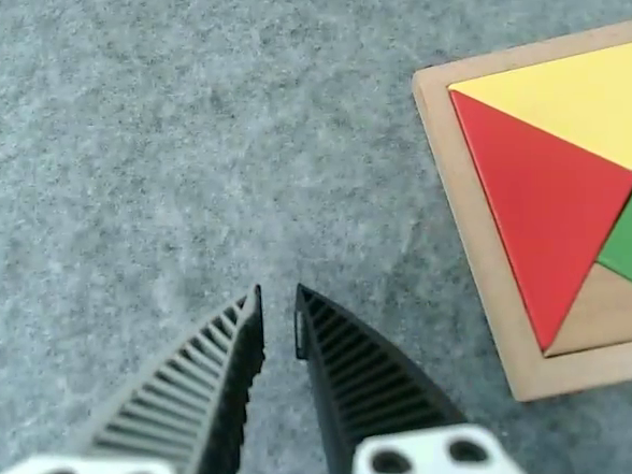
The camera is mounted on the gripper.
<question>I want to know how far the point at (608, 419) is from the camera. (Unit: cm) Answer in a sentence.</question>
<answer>By my estimate, the point at (608, 419) is 14.4 centimetres from the camera.</answer>
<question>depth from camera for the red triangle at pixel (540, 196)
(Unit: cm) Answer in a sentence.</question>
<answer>From where the picture was taken, the red triangle at pixel (540, 196) is about 16.3 centimetres away.</answer>
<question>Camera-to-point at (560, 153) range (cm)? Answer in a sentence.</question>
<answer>The point at (560, 153) lies at roughly 16.8 centimetres from the camera.</answer>
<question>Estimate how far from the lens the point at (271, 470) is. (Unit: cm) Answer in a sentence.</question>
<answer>The point at (271, 470) appears at a camera distance of 15.0 centimetres.</answer>
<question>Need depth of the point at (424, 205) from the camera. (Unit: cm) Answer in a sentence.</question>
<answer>Relative to the camera, the point at (424, 205) sits at a depth of 17.5 centimetres.</answer>
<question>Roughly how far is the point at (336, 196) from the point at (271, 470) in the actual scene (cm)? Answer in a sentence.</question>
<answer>The segment joining the point at (336, 196) and the point at (271, 470) has a length of 9.5 centimetres.</answer>
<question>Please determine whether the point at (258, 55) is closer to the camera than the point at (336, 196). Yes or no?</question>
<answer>no</answer>
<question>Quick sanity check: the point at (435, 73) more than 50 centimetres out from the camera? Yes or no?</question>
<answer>no</answer>
